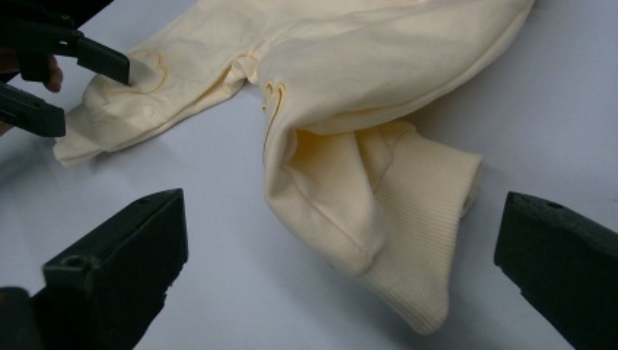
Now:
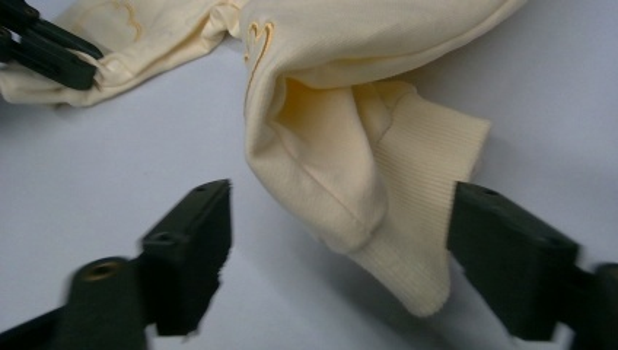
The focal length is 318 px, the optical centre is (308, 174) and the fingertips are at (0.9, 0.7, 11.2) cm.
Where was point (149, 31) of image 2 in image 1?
[177, 77]
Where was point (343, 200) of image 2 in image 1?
[347, 231]
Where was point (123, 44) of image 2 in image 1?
[153, 85]
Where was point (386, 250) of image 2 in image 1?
[388, 273]
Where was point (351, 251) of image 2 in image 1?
[356, 275]
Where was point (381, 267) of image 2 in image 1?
[383, 289]
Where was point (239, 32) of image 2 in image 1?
[257, 80]
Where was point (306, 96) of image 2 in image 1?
[315, 142]
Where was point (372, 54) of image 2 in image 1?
[368, 106]
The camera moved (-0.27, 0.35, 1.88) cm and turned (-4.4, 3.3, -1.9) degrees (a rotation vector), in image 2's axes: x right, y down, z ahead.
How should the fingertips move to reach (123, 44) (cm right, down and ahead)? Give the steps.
In image 1: (153, 85)
Lens distortion: small
Without the rotation = (153, 85) rotated by (4.4, -3.3, 1.9) degrees = (129, 49)
Parallax in x = 129 − 123 = 6 px, too small to triangulate
Depth by eye ≈ 23.7 cm
Right of the camera ≈ -14.0 cm
Down from the camera ≈ -9.8 cm
From the fingertips = (right, down, depth) − fingertips = (-14.0, -9.8, 23.7) − (0.9, 0.7, 11.2) = (-14.9, -10.5, 12.5) cm
Between the fingers? no
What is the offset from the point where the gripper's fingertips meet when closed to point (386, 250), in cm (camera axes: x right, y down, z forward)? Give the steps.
In image 1: (388, 273)
Lens distortion: small
Without the rotation = (388, 273) rotated by (4.4, -3.3, 1.9) degrees = (365, 248)
Parallax in x = 365 − 386 = -21 px
Pixels from centre = 365 − 308 = 57 px
Depth = (focal length × move right − pixels from centre × move ahead) / parallax = (318 × (-0.27) − 57 × 1.88) / (-21) = (-85.86 − 107.16) / (-21) = -193.02 / (-21) = 9.2 cm
Right of the camera = (x − centre x) × depth / focal length = (386 − 308) × 9.2 / 318 = 2.3 cm
Down from the camera = (y − centre y) × depth / focal length = (250 − 174) × 9.2 / 318 = 2.2 cm
From the fingertips = (right, down, depth) − fingertips = (2.3, 2.2, 9.2) − (0.9, 0.7, 11.2) = (1.4, 1.5, -2.0) cm
Between the fingers? yes
